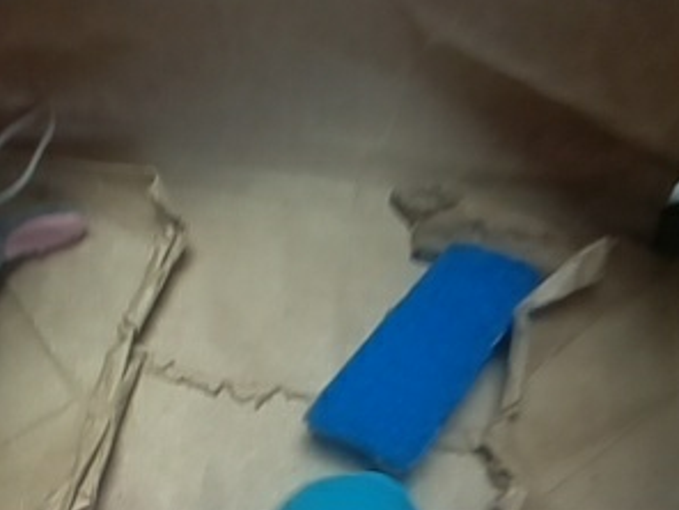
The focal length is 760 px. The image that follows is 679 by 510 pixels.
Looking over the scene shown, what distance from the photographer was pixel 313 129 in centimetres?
24.2

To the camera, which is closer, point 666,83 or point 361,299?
point 666,83

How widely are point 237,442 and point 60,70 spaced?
0.12 m

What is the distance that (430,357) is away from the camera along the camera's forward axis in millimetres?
205

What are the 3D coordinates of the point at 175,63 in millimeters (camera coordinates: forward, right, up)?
(228, -48, 58)

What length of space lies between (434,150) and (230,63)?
0.219 feet

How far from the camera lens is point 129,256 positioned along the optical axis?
220mm

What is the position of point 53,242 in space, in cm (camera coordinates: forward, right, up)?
(21.4, -8.2, 0.5)

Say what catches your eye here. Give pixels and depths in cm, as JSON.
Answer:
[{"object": "sponge", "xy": [423, 357], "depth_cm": 20.5}]

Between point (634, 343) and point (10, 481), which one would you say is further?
point (634, 343)

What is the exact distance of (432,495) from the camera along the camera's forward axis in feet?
0.68

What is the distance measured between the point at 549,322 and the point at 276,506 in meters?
0.09

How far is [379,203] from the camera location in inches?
9.60

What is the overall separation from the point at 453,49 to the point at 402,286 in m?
0.07

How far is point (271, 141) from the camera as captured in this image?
24.1cm

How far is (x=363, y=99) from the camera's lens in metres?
0.24

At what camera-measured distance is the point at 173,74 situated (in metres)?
0.23
